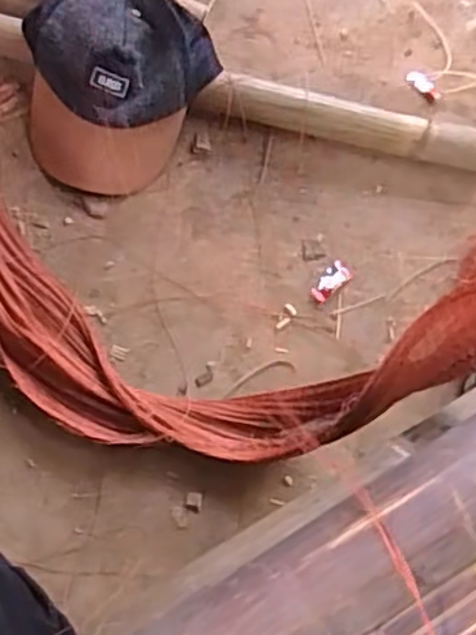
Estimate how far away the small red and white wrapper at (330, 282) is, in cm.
84.0
